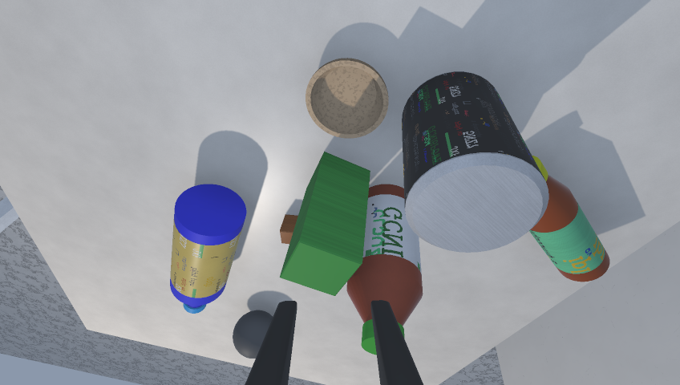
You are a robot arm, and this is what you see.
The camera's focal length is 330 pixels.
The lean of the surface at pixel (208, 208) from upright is 0 deg.
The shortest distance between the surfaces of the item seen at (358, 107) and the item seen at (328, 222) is 1.2 inches.
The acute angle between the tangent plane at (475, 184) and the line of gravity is 90 deg.
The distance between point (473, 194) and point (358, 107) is 5.0 inches.
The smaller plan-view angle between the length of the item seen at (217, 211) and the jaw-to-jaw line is 69 deg.
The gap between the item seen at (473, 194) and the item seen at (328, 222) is 1.8 inches.
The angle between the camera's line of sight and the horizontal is 48 deg.
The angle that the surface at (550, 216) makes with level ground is 17 deg.
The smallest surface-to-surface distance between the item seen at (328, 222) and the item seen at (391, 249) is 0.2 inches.
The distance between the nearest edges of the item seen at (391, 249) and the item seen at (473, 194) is 1.8 inches.
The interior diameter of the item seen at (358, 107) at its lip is 2.1 inches.
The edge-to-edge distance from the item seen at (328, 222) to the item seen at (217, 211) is 2.4 inches.
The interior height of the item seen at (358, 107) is 0.6 inches.
